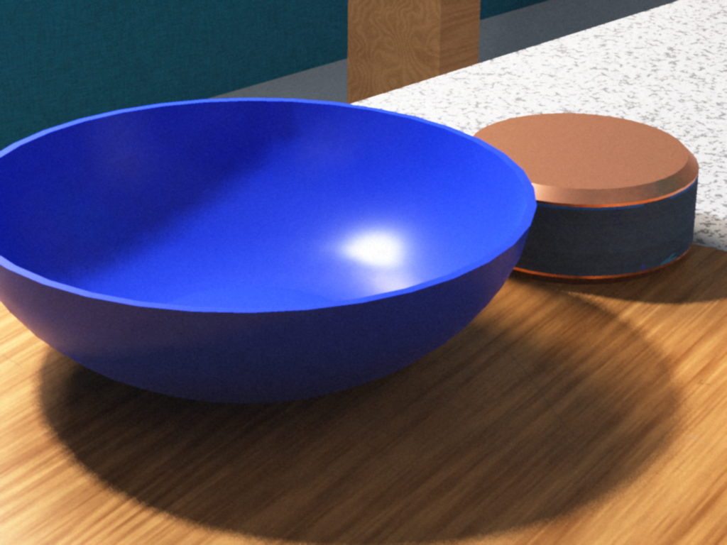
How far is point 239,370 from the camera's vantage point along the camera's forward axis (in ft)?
1.76

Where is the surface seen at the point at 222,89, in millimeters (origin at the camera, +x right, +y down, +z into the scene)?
(-269, -349, 3736)

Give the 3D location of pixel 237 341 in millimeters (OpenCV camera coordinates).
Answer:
(-34, 19, 528)

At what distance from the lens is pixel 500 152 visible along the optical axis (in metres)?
0.64

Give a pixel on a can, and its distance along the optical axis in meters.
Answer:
[600, 196], 0.653 meters

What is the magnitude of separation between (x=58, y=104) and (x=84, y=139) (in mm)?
2855

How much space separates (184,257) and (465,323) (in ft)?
0.42

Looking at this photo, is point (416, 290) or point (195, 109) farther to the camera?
point (195, 109)

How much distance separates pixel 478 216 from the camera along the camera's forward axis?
636 millimetres

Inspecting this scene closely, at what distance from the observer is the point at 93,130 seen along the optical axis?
0.66m

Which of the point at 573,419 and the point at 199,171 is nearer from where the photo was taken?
the point at 573,419

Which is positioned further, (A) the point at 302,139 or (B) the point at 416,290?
(A) the point at 302,139

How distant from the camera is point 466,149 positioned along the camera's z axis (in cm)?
64.8

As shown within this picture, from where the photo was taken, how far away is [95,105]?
11.573 ft

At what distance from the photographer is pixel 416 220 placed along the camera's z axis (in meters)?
0.66

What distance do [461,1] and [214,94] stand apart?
4.311 feet

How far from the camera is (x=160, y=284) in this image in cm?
65.1

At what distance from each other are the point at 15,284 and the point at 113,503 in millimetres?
68
